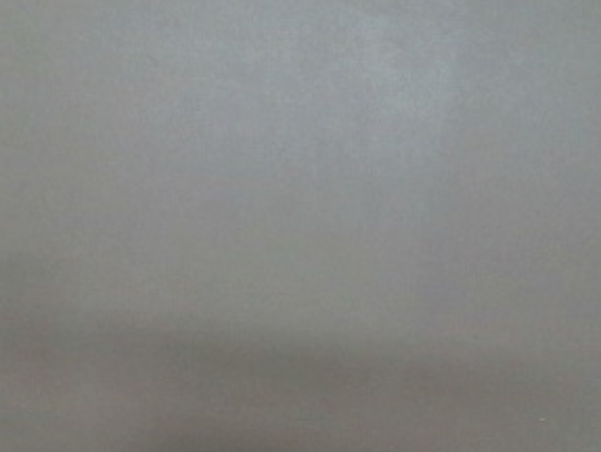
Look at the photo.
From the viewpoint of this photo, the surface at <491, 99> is 56 centimetres away.
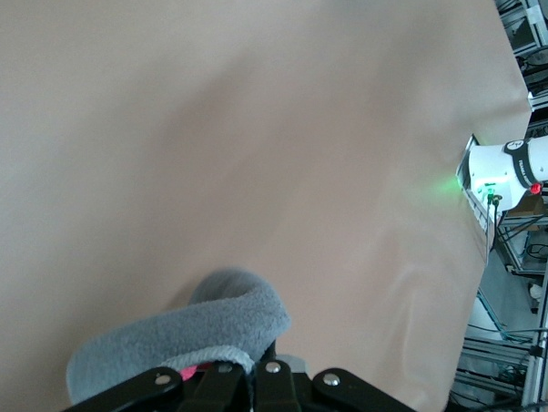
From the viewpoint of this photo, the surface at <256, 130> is 54 centimetres away.
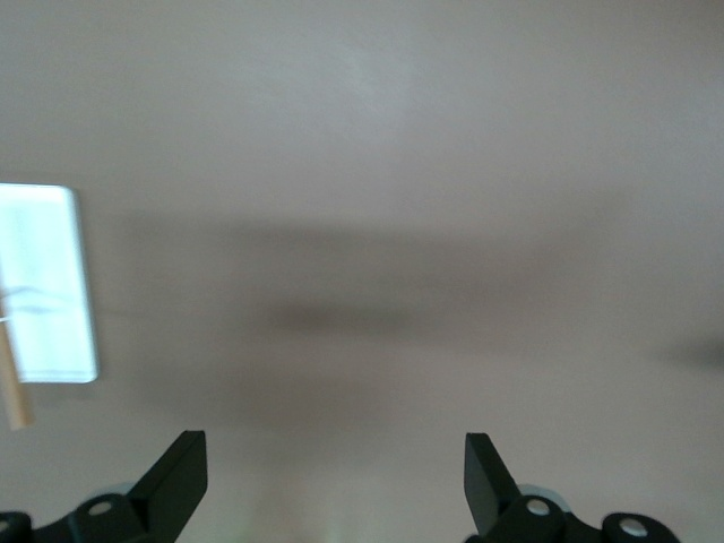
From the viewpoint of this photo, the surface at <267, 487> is 61 centimetres away.
